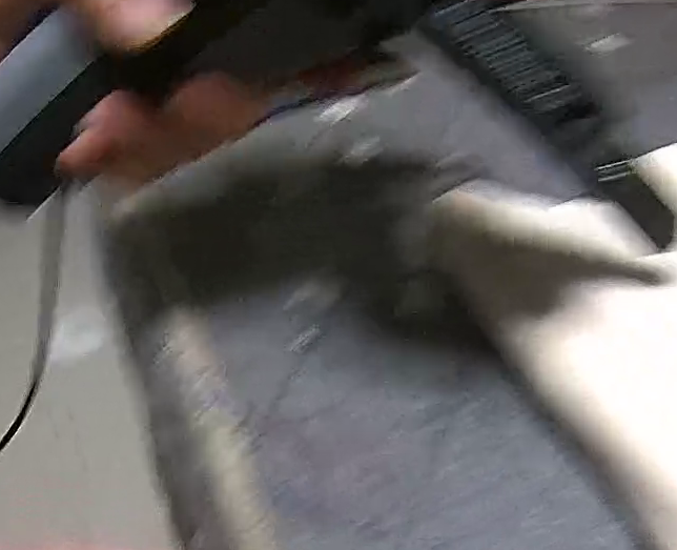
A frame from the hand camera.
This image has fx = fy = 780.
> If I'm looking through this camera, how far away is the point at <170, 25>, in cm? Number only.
19.1
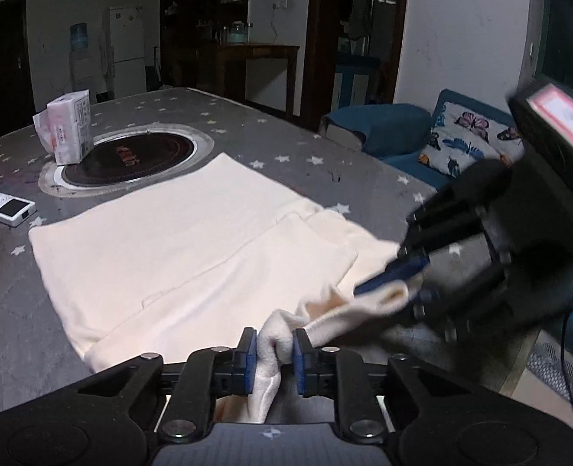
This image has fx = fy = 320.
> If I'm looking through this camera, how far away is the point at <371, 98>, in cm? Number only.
338.1
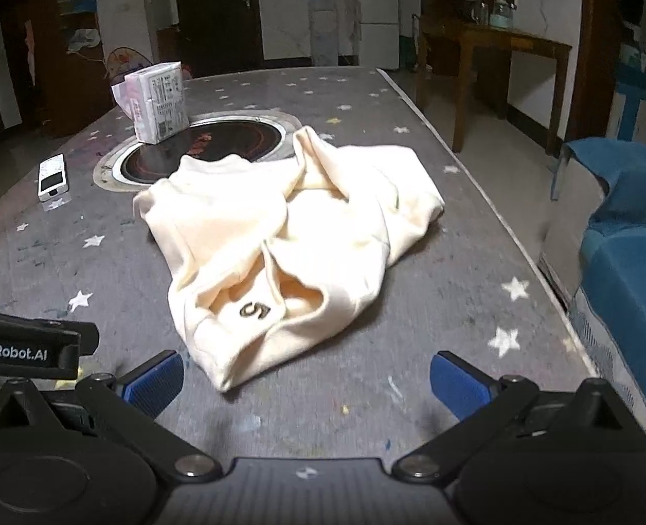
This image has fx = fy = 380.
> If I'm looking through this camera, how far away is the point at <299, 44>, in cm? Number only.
426.3
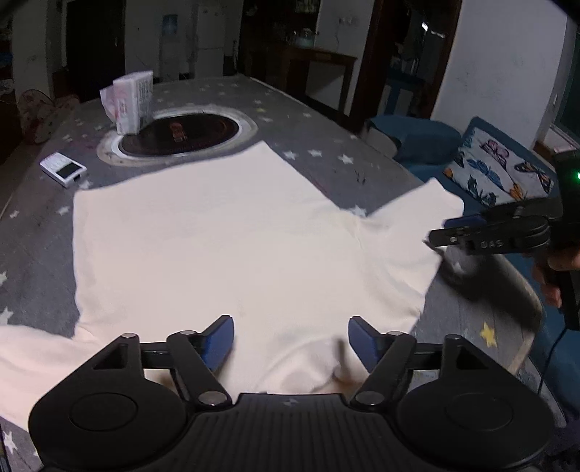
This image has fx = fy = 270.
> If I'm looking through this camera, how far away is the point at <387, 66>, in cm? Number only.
204.2
